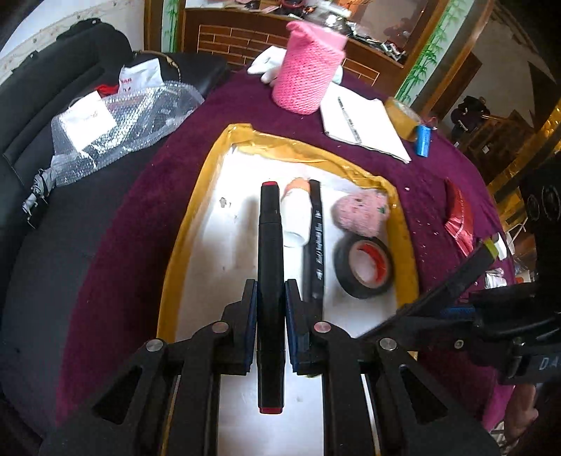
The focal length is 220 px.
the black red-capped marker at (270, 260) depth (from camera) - 12 centimetres.
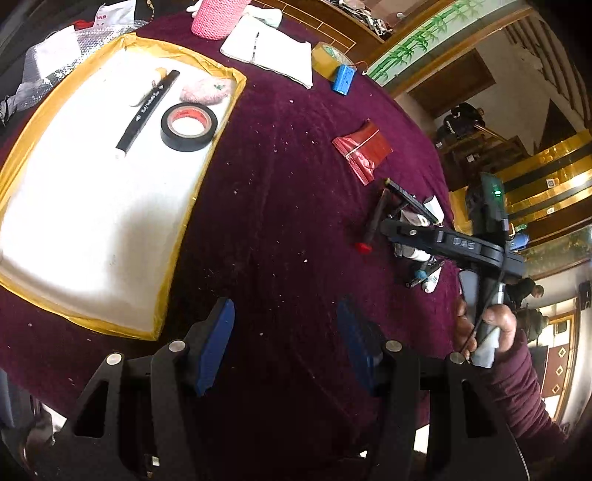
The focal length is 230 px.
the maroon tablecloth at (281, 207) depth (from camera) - 24 centimetres.
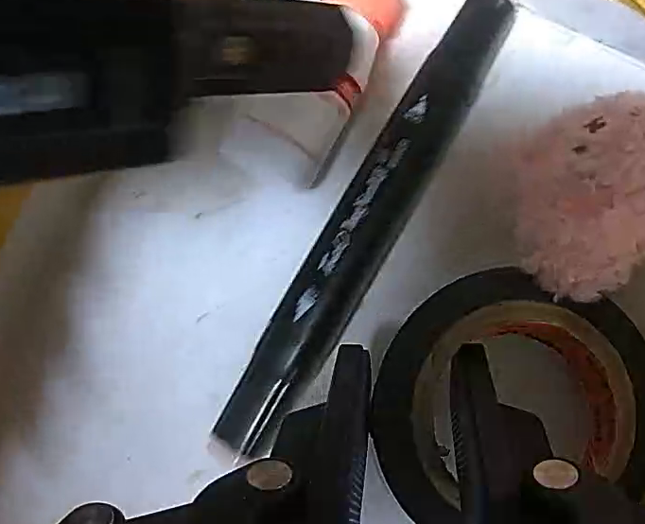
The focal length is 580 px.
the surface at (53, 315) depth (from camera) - 16 centimetres.
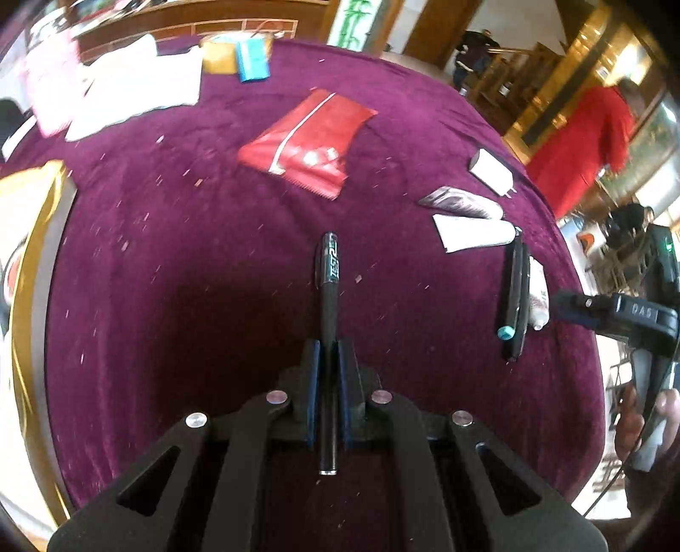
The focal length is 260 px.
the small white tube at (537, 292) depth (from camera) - 20 centimetres.
